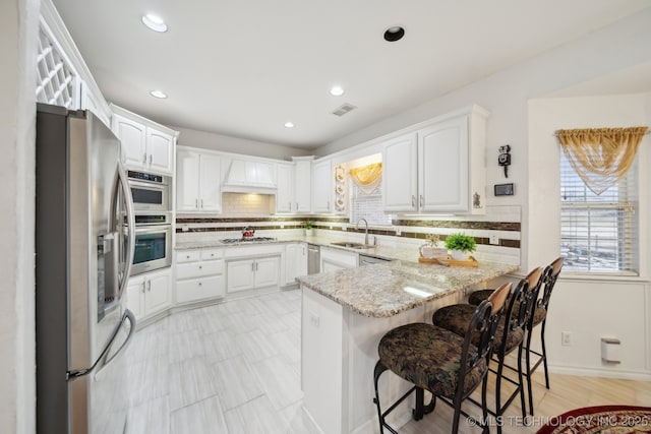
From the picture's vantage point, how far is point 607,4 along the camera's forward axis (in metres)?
1.59

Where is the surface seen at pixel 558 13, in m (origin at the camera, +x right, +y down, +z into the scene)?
(1.60, -1.39, 1.66)

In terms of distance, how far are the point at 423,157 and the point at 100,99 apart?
315 centimetres

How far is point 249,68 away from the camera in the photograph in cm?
229

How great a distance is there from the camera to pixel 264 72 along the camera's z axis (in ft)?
7.72

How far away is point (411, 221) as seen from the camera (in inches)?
127

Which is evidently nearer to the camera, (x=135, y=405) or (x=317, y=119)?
(x=135, y=405)

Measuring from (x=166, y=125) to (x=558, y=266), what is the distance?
4888 millimetres

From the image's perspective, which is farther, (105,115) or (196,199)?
(196,199)

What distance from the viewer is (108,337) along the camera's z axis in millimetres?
1134

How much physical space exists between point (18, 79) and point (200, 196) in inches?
120

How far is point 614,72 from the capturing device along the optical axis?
1.76 m

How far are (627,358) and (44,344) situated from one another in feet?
12.3

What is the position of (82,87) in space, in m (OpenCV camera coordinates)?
(-1.78, -0.95, 1.77)

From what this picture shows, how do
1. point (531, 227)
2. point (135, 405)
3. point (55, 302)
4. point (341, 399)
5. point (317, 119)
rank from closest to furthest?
1. point (55, 302)
2. point (341, 399)
3. point (135, 405)
4. point (531, 227)
5. point (317, 119)

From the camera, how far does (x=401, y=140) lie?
287 cm

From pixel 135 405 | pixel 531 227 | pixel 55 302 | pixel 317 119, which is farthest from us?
pixel 317 119

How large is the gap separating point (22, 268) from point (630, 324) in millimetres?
3779

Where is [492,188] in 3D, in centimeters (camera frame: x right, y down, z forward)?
(162, -28, 235)

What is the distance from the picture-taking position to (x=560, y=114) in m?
2.11

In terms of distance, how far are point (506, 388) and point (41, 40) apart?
363 centimetres

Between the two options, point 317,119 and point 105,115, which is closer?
point 105,115

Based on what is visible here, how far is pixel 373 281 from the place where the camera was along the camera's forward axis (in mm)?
1631
